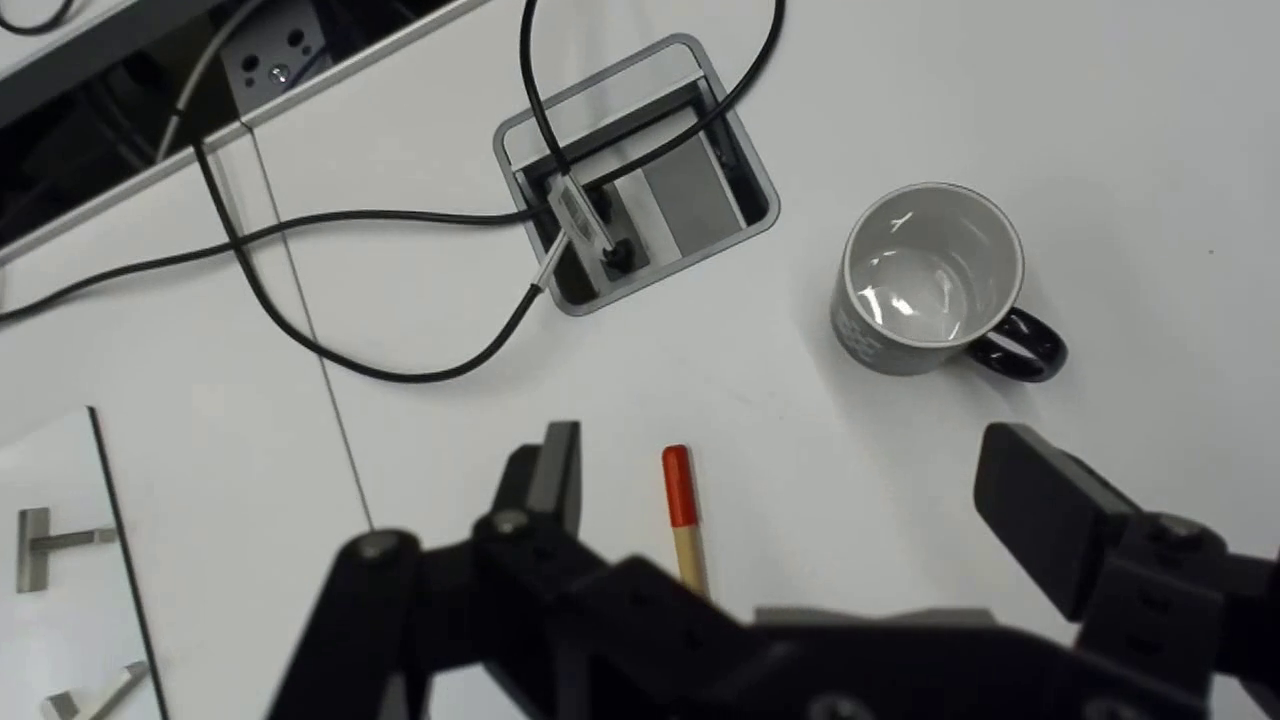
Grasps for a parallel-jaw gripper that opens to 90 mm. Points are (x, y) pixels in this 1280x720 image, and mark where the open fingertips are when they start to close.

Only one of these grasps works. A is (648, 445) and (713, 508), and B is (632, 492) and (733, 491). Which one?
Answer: B

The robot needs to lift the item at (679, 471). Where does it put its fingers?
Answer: [[655, 515], [715, 508]]

